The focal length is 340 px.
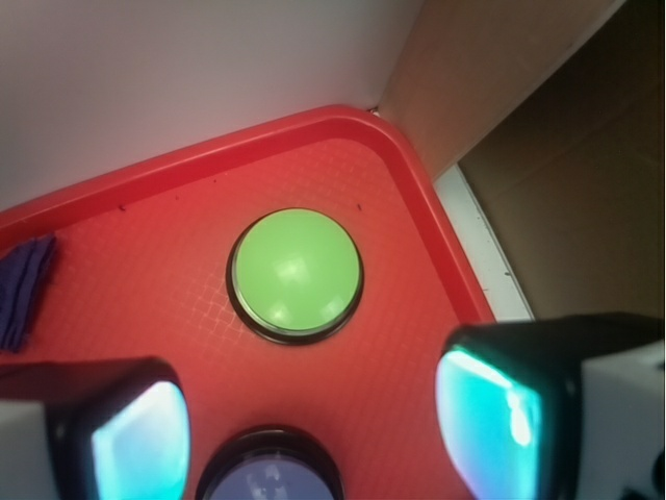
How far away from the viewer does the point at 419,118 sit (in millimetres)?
228

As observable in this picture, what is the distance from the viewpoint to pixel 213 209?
0.234 metres

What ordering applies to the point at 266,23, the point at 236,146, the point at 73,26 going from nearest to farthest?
1. the point at 73,26
2. the point at 266,23
3. the point at 236,146

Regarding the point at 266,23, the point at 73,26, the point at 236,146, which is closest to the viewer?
the point at 73,26

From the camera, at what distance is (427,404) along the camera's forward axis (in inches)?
8.85

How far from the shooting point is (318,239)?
202 mm

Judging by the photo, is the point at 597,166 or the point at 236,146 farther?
the point at 236,146

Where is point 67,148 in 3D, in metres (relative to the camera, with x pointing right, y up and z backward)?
(-0.144, 0.061, -0.188)

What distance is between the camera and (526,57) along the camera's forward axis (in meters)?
0.145

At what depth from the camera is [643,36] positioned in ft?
0.436

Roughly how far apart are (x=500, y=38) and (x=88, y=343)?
11.07 inches

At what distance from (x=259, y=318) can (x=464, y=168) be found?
0.197 m

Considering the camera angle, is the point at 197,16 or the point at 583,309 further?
the point at 583,309

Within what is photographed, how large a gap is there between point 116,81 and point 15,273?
0.449ft

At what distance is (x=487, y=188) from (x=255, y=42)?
190mm

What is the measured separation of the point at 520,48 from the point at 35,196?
285mm

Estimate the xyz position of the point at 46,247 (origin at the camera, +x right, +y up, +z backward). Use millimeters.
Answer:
(-171, 5, -207)

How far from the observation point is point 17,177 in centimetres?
18.9

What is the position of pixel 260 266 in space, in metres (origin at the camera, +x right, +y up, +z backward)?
(-0.031, -0.006, -0.195)

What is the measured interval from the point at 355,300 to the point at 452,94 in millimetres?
133

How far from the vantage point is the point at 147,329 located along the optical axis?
21.1cm

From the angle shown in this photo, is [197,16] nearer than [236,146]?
Yes

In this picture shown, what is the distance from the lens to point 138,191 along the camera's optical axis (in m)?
0.224
